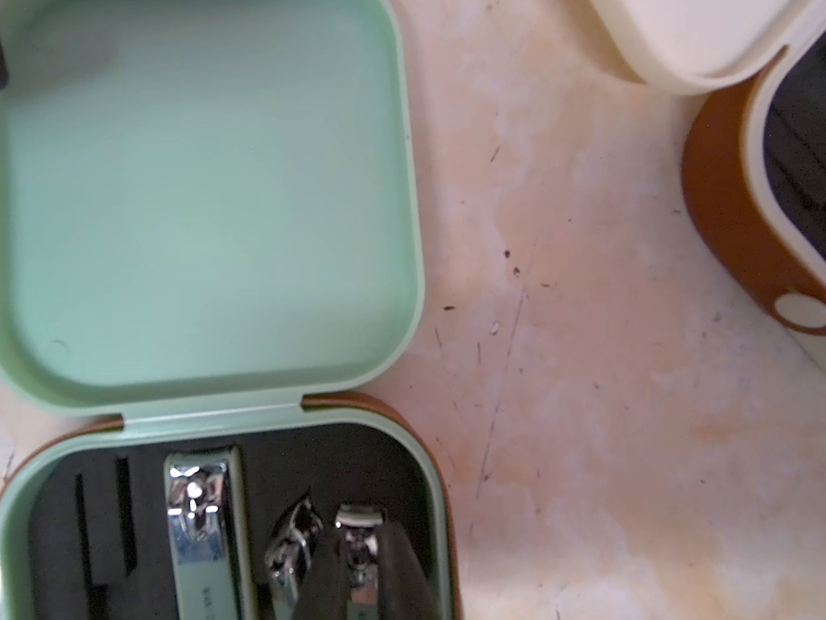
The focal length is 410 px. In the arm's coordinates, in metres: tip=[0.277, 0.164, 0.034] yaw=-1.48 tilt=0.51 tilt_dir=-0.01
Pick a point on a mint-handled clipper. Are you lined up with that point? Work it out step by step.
Mint-handled clipper: pixel (362, 521)
Spot straight below the gripper: (356, 554)
Gap right in the picture ≈ 0.001 m
Gap up in the picture ≈ 0.005 m
Picture right, in the arm's axes = (cos(yaw), sin(yaw)) = (cos(-1.48), sin(-1.48)) = (0.091, -0.996)
Picture up, in the arm's axes = (-sin(yaw), cos(yaw)) = (0.996, 0.091)
Move = gap right × picture right + gap up × picture up = 0.001 × (0.091, -0.996) + 0.005 × (0.996, 0.091) = (0.005, -0.001) m
Goal = tip + move = (0.277, 0.164) + (0.005, -0.001) = (0.282, 0.163) m
Length of the move = √(0.005² + (-0.001)²) = 0.005 m
Lined up (within 0.02 m)? 0.005 < 0.02, so yes
